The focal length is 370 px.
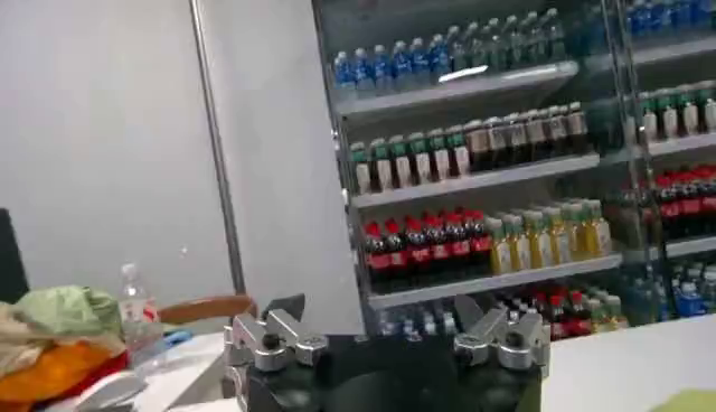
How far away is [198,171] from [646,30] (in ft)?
6.590

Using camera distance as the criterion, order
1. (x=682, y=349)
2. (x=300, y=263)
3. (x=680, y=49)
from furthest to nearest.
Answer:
(x=300, y=263), (x=680, y=49), (x=682, y=349)

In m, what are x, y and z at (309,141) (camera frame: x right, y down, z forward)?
(-0.251, -0.347, 1.861)

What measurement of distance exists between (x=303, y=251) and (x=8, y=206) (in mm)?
1559

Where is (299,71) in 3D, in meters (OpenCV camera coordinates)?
(-0.303, -0.706, 1.864)

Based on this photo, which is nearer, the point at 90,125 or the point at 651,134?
the point at 651,134

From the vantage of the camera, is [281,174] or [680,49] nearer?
[680,49]

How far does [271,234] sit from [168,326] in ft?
2.963

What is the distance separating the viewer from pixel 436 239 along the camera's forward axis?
1312 mm

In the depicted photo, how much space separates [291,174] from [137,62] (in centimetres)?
99.7

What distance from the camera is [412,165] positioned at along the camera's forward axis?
4.409 ft

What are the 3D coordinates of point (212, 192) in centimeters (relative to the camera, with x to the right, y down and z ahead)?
(-75.2, -9.5, 188.2)

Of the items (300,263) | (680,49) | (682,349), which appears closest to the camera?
(682,349)

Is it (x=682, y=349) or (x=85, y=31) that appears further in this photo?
(x=85, y=31)

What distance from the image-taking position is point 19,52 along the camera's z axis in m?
1.905

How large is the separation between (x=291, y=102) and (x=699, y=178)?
1730 mm

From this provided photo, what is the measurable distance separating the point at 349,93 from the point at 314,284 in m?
0.963

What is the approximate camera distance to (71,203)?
190.4 centimetres

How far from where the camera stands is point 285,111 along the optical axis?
1.868 m

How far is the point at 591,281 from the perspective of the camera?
1.452 m

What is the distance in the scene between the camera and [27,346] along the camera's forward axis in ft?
2.272

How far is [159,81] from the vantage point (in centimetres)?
189.1

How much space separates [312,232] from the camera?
185.9 cm
